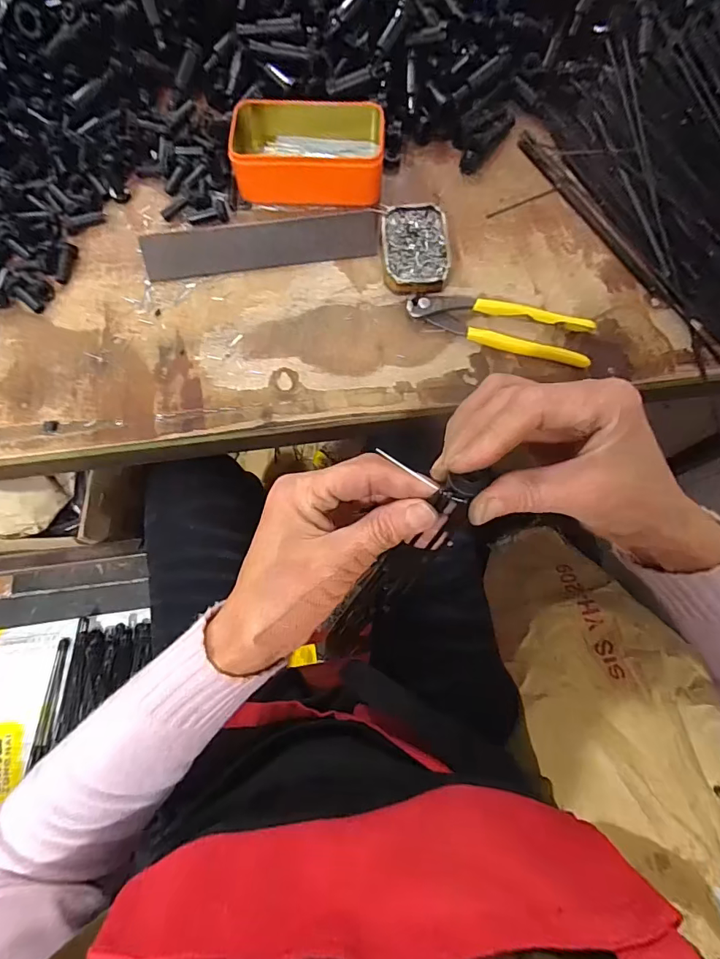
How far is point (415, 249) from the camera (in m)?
0.423
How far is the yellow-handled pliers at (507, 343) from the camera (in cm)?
42.4
